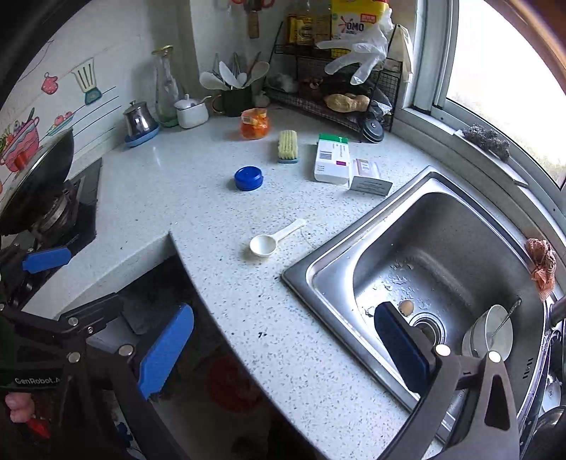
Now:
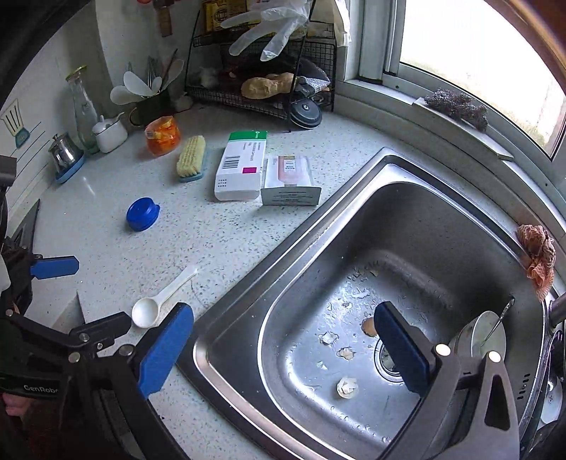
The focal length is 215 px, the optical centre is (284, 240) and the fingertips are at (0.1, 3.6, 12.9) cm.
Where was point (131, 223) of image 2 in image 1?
[239, 183]
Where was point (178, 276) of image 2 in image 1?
[289, 225]
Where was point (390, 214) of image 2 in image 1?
[429, 217]
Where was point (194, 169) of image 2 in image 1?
[294, 154]
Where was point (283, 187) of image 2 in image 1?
[369, 178]
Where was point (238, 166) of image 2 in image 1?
[332, 159]
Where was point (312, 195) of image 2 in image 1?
[385, 187]
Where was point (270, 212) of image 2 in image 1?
[355, 194]
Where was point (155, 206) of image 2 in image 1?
[261, 175]
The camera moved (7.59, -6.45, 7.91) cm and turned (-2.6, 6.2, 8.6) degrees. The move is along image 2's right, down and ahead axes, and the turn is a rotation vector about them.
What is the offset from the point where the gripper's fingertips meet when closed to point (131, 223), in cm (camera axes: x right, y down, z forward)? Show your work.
Same point in image 1: (239, 183)
Lens distortion: too large to triangulate
Depth by eye ≈ 21.1 cm
Right of the camera ≈ -18.6 cm
Down from the camera ≈ -2.1 cm
From the fingertips = (right, down, depth) - fingertips = (-18.6, -2.1, 21.1) - (0.1, 3.6, 12.9) = (-18.7, -5.7, 8.2) cm
Between the fingers? no
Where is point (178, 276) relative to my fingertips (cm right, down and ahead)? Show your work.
Same point in image 1: (289, 225)
Lens distortion: too large to triangulate
Depth by eye ≈ 18.6 cm
Right of the camera ≈ -10.2 cm
Down from the camera ≈ 3.5 cm
From the fingertips = (right, down, depth) - fingertips = (-10.2, 3.5, 18.6) - (0.1, 3.6, 12.9) = (-10.3, -0.1, 5.7) cm
Between the fingers? no
